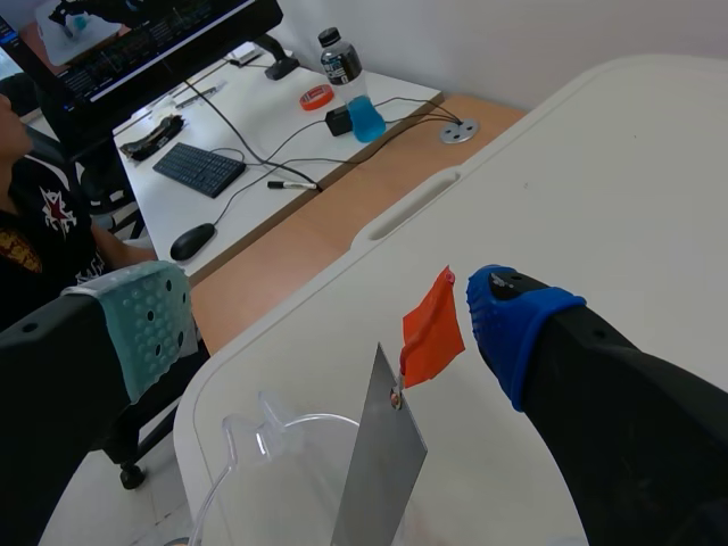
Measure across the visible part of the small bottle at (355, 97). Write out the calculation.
Real size ≈ 21.9 cm
Edge pixels: (327, 30), (373, 140)
Apparent size = √((373 − 327)² + (140 − 30)²) = 119 px
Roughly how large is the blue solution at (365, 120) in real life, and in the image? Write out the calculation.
Real size ≈ 8.6 cm
Edge pixels: (355, 99), (375, 139)
Apparent size = √((375 − 355)² + (139 − 99)²) = 45 px
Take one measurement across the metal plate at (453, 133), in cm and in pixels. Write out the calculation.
Real size ≈ 7.2 cm
Edge pixels: (441, 136), (479, 126)
Apparent size = √((479 − 441)² + (136 − 126)²) = 39 px
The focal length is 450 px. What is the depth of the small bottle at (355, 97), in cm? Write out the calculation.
Depth = focal length × real size ÷ apparent size = 450 × 21.9 ÷ 119 = 82.8 cm
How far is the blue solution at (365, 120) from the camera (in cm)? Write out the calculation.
Depth = focal length × real size ÷ apparent size = 450 × 8.6 ÷ 45 = 86.0 cm
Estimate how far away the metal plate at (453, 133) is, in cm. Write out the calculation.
Depth = focal length × real size ÷ apparent size = 450 × 7.2 ÷ 39 = 83.1 cm
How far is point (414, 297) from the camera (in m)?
0.331
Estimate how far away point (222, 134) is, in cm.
121.7
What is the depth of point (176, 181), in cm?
113.6
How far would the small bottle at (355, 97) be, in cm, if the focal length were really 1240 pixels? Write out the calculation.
Depth = focal length × real size ÷ apparent size = 1240 × 21.9 ÷ 119 = 228.2 cm
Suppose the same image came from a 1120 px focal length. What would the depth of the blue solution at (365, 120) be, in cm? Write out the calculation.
Depth = focal length × real size ÷ apparent size = 1120 × 8.6 ÷ 45 = 214.0 cm
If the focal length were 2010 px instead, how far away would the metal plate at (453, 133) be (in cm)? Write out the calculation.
Depth = focal length × real size ÷ apparent size = 2010 × 7.2 ÷ 39 = 371.1 cm
